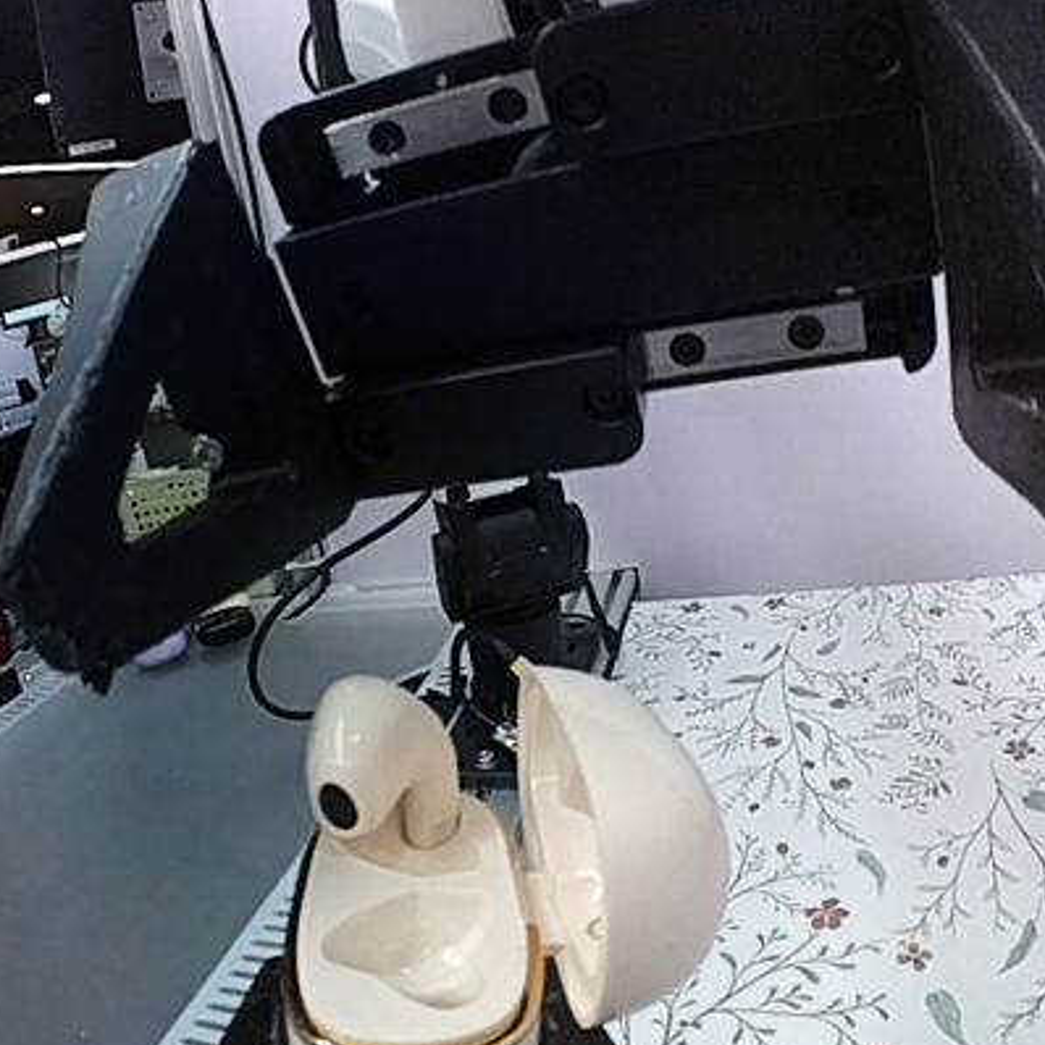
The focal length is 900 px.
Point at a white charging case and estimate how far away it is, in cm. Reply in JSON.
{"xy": [418, 946], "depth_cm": 7.7}
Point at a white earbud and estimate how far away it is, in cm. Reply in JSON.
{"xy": [379, 760], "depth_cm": 9.1}
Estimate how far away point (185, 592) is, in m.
0.102
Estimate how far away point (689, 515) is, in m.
0.714
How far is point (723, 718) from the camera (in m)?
0.499
